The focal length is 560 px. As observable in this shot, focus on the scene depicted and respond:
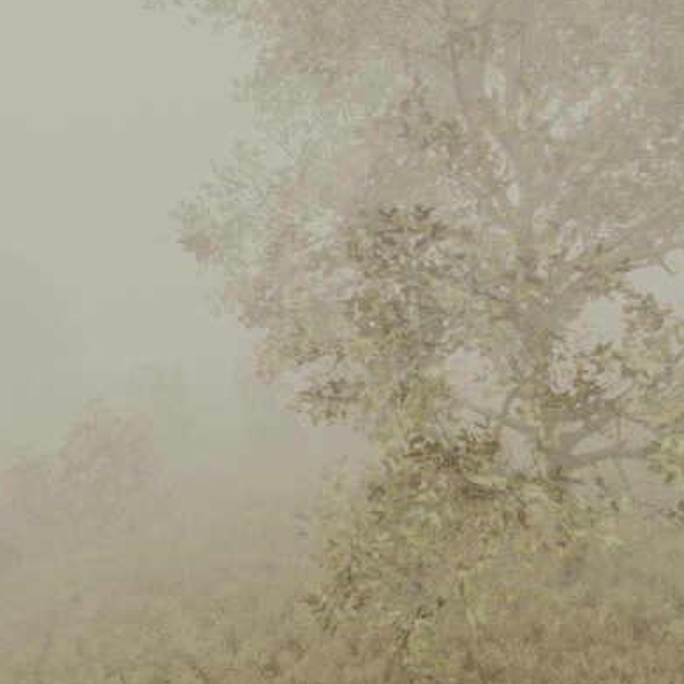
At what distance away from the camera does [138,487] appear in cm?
1737

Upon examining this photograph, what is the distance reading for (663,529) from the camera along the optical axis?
39.1ft

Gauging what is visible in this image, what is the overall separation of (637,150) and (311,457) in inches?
598

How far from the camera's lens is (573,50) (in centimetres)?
874

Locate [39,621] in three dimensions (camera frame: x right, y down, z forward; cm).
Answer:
(-669, 619, 1203)

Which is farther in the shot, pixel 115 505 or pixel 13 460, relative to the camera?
pixel 13 460

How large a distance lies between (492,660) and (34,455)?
101ft

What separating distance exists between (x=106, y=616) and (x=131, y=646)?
2.33 m

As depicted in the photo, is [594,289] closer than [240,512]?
Yes

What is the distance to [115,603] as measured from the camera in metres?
11.5

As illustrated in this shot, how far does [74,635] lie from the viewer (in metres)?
11.2

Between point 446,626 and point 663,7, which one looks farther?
point 446,626

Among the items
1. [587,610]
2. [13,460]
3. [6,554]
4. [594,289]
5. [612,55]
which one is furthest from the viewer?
[13,460]

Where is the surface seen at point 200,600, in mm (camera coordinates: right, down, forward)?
(-2976, 5404, 11496)

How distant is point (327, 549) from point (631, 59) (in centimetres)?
806

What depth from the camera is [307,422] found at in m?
25.8

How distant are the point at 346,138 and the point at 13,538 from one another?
16.2m

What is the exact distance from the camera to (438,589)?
998cm

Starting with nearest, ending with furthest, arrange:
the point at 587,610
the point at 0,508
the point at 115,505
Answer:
the point at 587,610 < the point at 115,505 < the point at 0,508

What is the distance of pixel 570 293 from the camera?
31.5 ft

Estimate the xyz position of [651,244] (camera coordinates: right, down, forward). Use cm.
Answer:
(557, -174, 1047)

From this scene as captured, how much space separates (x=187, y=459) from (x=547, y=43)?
2048cm

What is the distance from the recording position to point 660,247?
9404 mm
